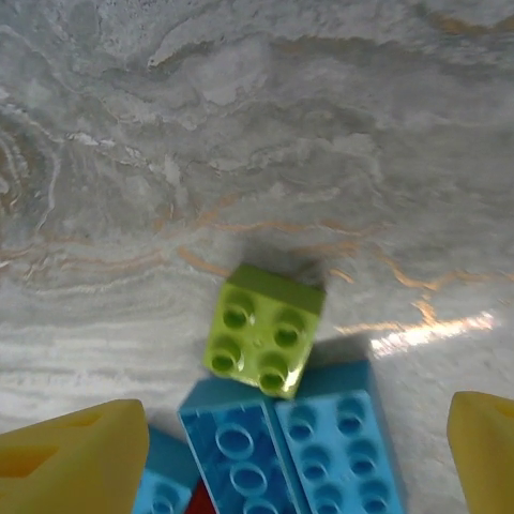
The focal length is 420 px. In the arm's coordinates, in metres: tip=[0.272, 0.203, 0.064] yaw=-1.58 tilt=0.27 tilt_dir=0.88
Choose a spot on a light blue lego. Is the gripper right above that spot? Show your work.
Light blue lego: at (332, 422)
Where the gripper would land: (328, 318)
Offset right in the picture ~ 0.004 m
Offset up in the picture ~ -0.027 m
Picture right, in the arm's axes = (cos(yaw), sin(yaw)) = (cos(-1.58), sin(-1.58)) = (-0.009, -1.000)
Picture up, in the arm's axes = (-sin(yaw), cos(yaw)) = (1.000, -0.009)
Move = offset right * picture right + offset up * picture up = 0.004 * (-0.009, -1.000) + (-0.027) * (1.000, -0.009) = (-0.027, -0.004) m
Target = tip + move = (0.272, 0.203) + (-0.027, -0.004) = (0.245, 0.199) m
Distance to move = sqrt((-0.027)**2 + (-0.004)**2) = 0.027 m
Lined up (within 0.02 m)? 0.027 >= 0.02, so no
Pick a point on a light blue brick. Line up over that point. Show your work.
Light blue brick: at (170, 470)
Where the gripper would land: (328, 318)
Offset right in the picture ~ -0.057 m
Offset up in the picture ~ -0.060 m
Picture right, in the arm's axes = (cos(yaw), sin(yaw)) = (cos(-1.58), sin(-1.58)) = (-0.009, -1.000)
Picture up, in the arm's axes = (-sin(yaw), cos(yaw)) = (1.000, -0.009)
Move = offset right * picture right + offset up * picture up = -0.057 * (-0.009, -1.000) + (-0.060) * (1.000, -0.009) = (-0.059, 0.058) m
Target = tip + move = (0.272, 0.203) + (-0.059, 0.058) = (0.213, 0.261) m
Distance to move = sqrt((-0.059)**2 + 0.058**2) = 0.083 m
Lined up to begin with (within 0.02 m)? 0.083 >= 0.02, so no
